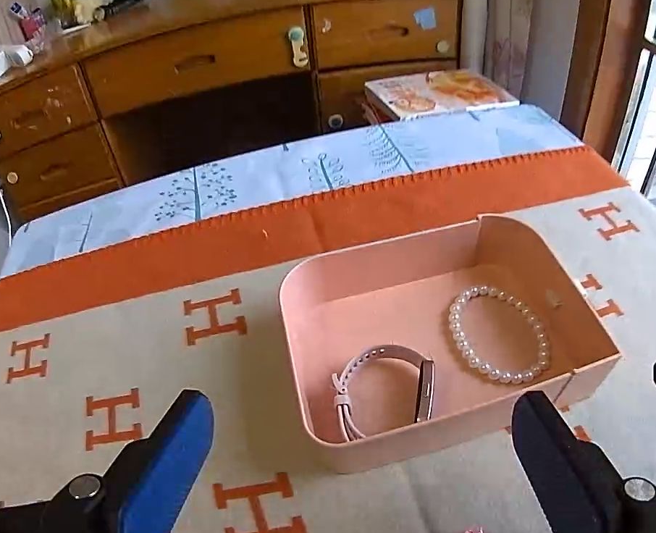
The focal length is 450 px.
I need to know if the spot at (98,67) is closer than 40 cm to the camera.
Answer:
No.
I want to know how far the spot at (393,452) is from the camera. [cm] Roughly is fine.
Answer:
22 cm.
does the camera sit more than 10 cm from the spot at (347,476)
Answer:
Yes.
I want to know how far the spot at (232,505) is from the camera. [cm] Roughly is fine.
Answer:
22 cm.
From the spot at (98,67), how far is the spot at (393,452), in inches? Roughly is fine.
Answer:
38 in.
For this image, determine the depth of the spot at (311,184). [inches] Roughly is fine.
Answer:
17 in.
